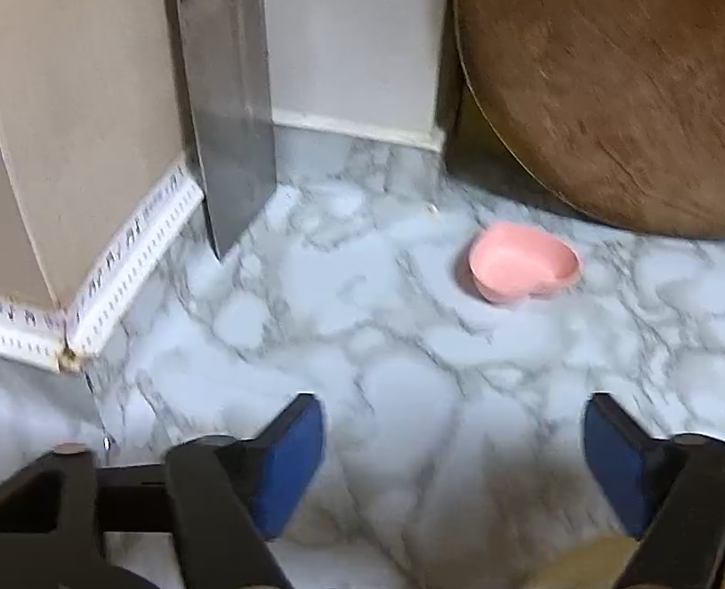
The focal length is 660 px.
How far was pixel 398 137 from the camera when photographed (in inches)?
18.37

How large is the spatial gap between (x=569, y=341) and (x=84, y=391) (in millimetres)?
289

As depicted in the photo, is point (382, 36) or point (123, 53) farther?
point (382, 36)

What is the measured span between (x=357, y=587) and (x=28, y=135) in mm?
250

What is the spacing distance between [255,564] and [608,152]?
43.0 cm

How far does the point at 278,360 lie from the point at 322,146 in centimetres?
17.6

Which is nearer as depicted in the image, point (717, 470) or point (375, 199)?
point (717, 470)

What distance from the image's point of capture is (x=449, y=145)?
21.21 inches

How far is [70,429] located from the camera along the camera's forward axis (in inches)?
13.62

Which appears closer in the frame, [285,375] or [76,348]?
[76,348]

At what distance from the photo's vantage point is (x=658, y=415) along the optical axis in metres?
0.365

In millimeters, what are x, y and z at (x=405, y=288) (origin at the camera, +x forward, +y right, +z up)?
(438, 28, 4)

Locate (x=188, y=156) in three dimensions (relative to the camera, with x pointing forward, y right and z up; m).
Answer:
(0.415, -0.114, 0.087)

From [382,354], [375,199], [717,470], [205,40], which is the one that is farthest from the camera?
[375,199]

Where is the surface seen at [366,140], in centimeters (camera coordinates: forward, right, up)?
(47.2, 0.1, 11.1)

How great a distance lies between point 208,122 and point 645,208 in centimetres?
31.9

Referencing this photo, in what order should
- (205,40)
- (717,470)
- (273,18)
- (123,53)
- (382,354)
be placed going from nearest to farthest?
1. (717,470)
2. (123,53)
3. (205,40)
4. (382,354)
5. (273,18)

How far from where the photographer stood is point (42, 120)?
0.864 ft

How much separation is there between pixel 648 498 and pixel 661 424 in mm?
297

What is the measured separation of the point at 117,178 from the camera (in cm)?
34.0

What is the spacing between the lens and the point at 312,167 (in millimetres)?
499

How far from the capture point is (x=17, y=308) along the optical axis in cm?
32.0

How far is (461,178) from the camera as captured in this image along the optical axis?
0.528m
